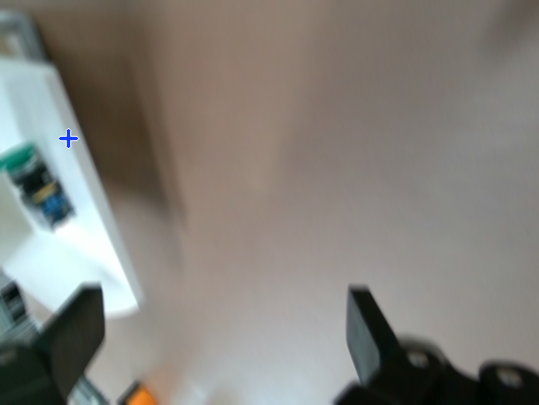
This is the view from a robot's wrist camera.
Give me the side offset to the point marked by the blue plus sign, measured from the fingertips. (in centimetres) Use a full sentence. Laterally, the point marked by the blue plus sign lies away from the gripper tips by 14.0 cm left.
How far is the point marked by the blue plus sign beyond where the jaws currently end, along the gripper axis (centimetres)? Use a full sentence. Looking down the gripper's axis, the fingertips are behind the point marked by the blue plus sign by 17.9 cm.
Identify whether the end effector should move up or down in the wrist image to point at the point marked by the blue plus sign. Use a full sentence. Pointing the TCP at the point marked by the blue plus sign means moving it in the image up.
